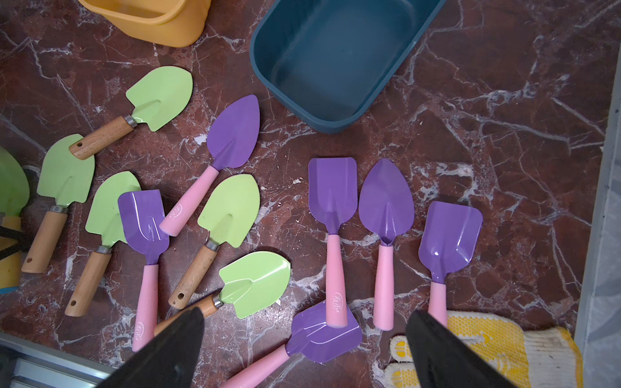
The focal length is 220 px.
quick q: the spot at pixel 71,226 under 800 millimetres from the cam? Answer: Yes.
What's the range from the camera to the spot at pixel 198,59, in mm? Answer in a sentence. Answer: Measured from the camera, the spot at pixel 198,59 is 339 millimetres away.
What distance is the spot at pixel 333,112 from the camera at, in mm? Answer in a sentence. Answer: The distance between the camera and the spot at pixel 333,112 comes out to 319 millimetres.
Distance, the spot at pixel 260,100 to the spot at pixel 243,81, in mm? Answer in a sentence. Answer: From the spot at pixel 260,100 to the spot at pixel 243,81 it is 39 millimetres.
